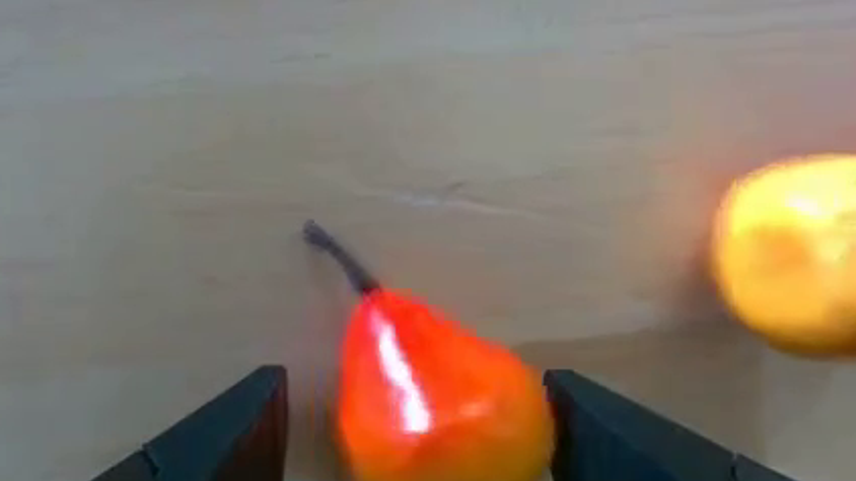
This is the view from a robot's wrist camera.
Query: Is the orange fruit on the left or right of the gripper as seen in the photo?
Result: right
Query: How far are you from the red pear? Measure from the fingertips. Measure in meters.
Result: 0.021
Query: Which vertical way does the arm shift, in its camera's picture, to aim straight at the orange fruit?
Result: up
